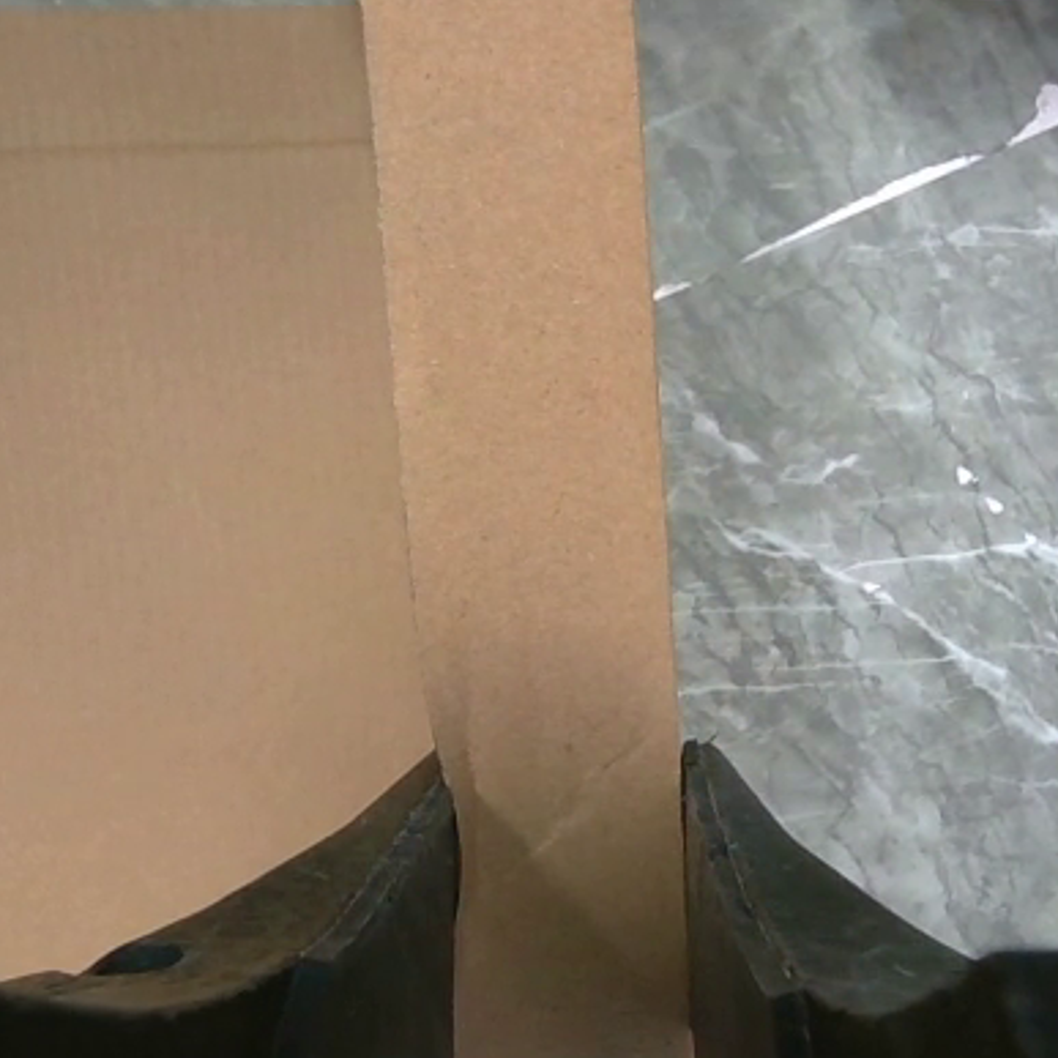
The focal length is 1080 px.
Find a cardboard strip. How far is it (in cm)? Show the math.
Position in the image: (501, 86)
Opposite edges: (423, 647), (668, 630)
Size in pixels = √((668 - 423)² + (647 - 630)²) = 246 px
Actual size ≈ 2.8 cm
Distance = focal length · actual size / size in pixels = 1080 · 2.8 / 246 = 12.3 cm
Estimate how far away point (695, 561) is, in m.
0.258
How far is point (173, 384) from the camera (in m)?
0.239
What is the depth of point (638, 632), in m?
0.124
